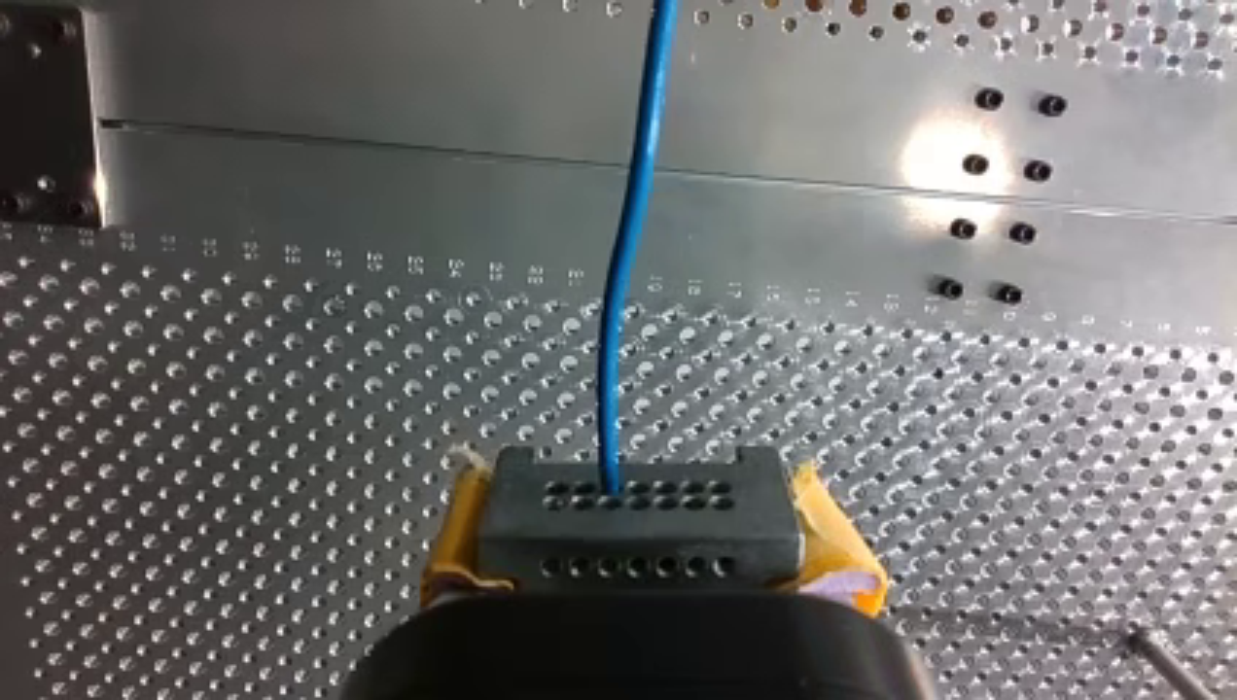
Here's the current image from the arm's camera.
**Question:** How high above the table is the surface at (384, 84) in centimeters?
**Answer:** 0.0

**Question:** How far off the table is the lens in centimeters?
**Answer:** 43.3

